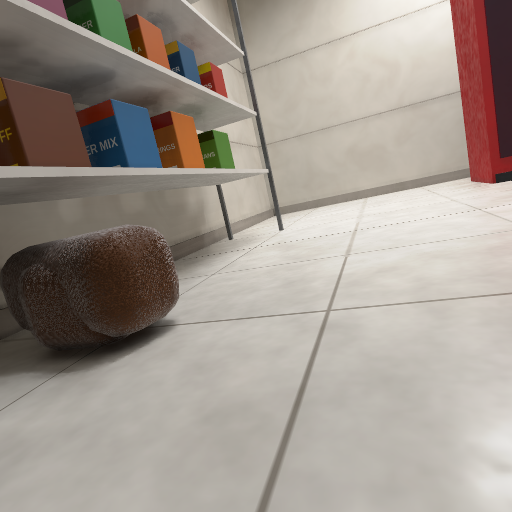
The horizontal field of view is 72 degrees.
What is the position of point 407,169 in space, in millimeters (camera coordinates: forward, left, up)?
(4042, -1736, 991)

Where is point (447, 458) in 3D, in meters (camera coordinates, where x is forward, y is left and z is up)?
(0.357, -0.194, -0.205)

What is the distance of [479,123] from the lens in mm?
2814

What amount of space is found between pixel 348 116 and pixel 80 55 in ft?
11.511

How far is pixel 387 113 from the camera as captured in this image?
13.052 feet

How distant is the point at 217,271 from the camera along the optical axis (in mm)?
1645

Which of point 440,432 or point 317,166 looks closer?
point 440,432

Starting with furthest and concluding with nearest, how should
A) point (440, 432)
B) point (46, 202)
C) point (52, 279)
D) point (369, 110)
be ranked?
point (369, 110)
point (46, 202)
point (52, 279)
point (440, 432)

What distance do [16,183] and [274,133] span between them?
3889 mm

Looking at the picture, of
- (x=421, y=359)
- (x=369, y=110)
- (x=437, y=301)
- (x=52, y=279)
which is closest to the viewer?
(x=421, y=359)

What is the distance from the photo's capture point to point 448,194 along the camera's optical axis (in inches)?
105.42

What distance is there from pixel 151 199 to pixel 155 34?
0.949 metres

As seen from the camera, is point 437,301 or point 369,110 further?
point 369,110

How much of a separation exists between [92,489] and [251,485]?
0.200 metres

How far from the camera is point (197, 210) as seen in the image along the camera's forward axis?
9.169 ft

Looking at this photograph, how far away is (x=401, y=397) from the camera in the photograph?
1.528 ft

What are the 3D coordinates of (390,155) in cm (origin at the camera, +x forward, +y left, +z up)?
(406.5, -155.0, 115.8)

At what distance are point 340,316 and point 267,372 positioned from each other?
0.251 meters

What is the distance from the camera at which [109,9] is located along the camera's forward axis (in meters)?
1.304

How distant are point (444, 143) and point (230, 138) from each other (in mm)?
2342

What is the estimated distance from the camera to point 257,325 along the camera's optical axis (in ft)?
2.762

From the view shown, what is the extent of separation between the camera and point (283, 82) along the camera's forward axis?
13.946 ft

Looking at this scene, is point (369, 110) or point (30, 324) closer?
point (30, 324)
